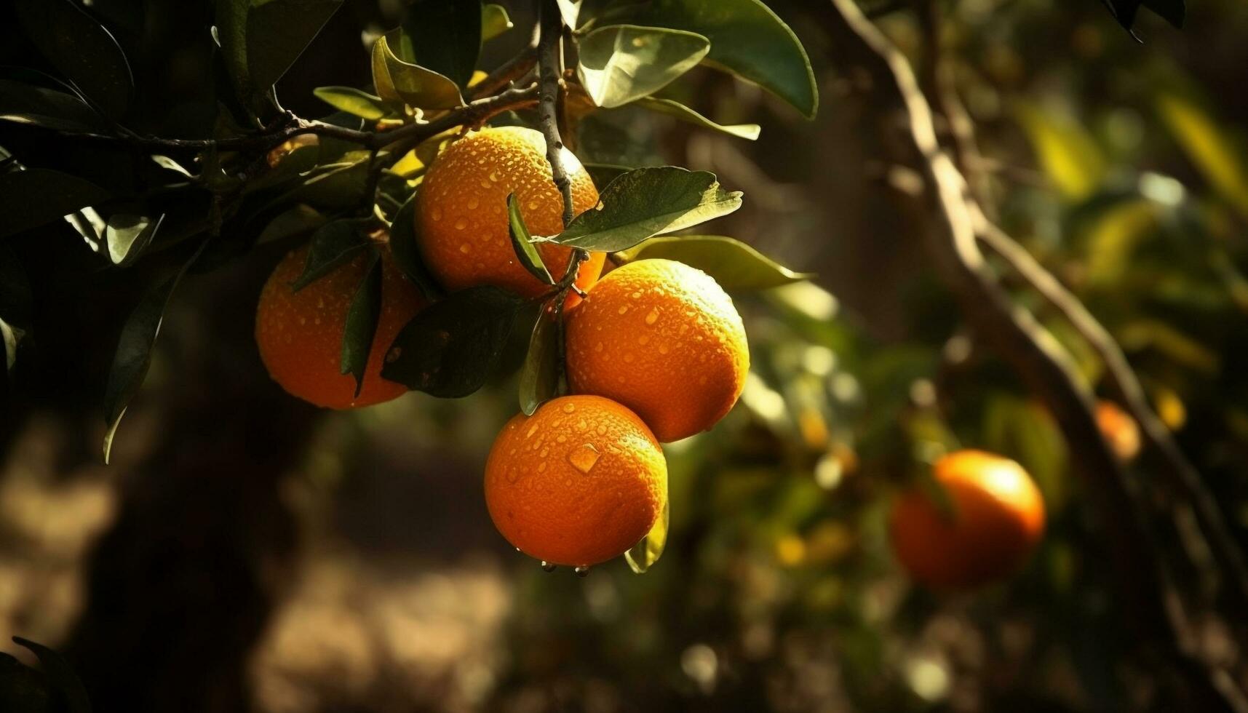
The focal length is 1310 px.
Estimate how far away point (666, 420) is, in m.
0.505
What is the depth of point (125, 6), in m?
0.581
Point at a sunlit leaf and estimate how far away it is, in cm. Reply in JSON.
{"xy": [717, 260], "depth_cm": 57.5}
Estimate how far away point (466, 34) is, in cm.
56.8
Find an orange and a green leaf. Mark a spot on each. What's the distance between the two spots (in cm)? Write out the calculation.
Orange: at (483, 211), depth ≈ 49.4 cm
Green leaf: at (136, 351), depth ≈ 50.0 cm
Offset across the image ≈ 14.4 cm
Depth offset = 50.0 - 49.4 = 0.6 cm
Total distance = √(offset across the image² + depth offset²) = √(14.4² + 0.6²) = 14.4 cm
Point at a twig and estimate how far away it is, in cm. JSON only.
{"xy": [327, 132], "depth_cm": 50.9}
